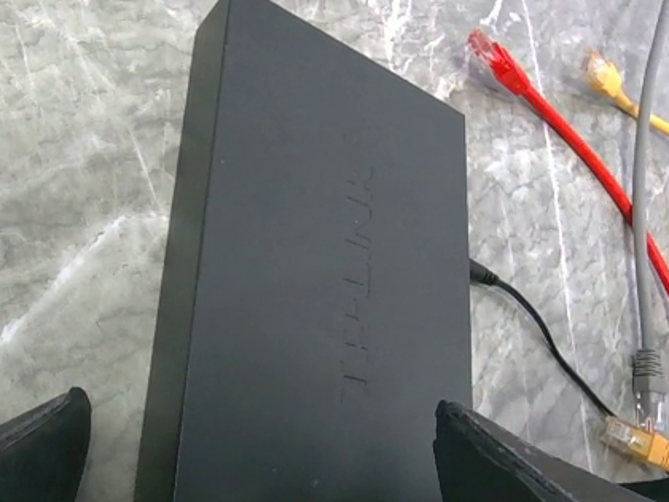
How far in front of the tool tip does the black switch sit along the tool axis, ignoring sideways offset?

0.039 meters

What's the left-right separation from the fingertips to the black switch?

right: 0.015 meters

